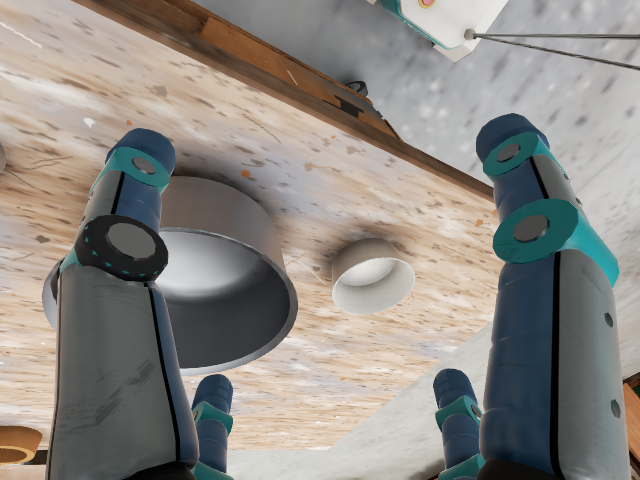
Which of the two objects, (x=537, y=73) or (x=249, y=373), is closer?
(x=249, y=373)

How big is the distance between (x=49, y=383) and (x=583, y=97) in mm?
1899

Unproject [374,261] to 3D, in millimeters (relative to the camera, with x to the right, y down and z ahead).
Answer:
(83, 33, 510)

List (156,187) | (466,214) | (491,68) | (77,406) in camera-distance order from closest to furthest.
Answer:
1. (77,406)
2. (156,187)
3. (466,214)
4. (491,68)

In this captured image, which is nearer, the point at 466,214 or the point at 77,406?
the point at 77,406

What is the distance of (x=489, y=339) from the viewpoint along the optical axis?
2601 mm

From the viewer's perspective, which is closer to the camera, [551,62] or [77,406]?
[77,406]

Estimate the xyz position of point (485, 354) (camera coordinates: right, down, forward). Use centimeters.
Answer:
(135.8, 94.0, 276.4)

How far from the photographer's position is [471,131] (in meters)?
1.374

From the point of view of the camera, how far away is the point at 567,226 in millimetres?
55

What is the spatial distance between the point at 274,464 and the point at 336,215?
4176 millimetres

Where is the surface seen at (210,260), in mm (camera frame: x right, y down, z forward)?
(-148, 28, 454)

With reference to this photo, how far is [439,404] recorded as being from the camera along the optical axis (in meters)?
0.136

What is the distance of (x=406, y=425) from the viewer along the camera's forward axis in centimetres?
359.1

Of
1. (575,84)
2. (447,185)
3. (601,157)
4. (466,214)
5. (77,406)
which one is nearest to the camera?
(77,406)

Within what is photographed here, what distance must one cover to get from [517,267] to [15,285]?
0.568m

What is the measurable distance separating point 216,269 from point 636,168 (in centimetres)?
211.7

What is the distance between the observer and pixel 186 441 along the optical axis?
45mm

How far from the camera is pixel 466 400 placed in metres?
0.128

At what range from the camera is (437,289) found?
23.10 inches

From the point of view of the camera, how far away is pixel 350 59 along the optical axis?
1.120 metres

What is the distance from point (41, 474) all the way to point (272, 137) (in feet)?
10.427

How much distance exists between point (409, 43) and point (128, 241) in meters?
1.285
